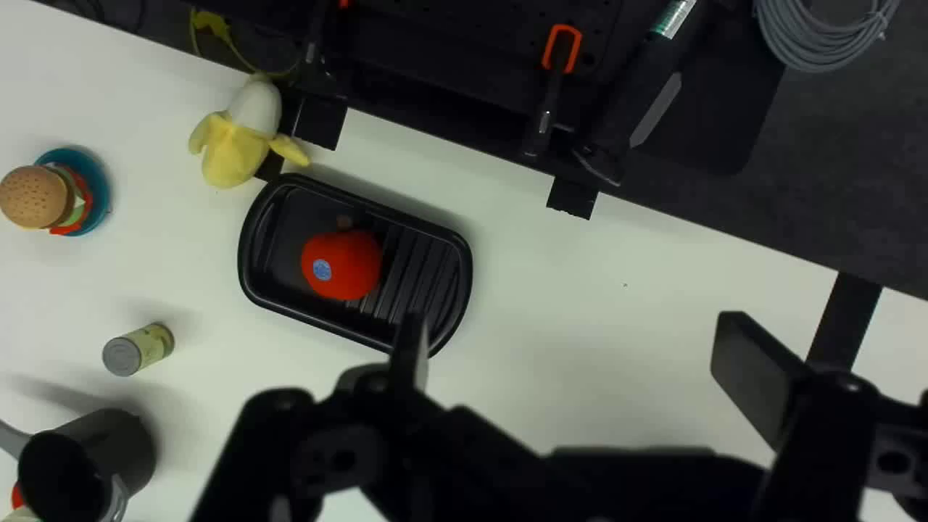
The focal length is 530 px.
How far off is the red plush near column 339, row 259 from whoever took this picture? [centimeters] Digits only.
52.2
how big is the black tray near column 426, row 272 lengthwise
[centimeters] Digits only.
25.6
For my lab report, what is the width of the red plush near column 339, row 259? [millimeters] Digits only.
79
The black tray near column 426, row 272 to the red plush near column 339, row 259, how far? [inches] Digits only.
4.1
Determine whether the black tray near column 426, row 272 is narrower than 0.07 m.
no
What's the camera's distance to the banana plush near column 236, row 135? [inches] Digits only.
21.4
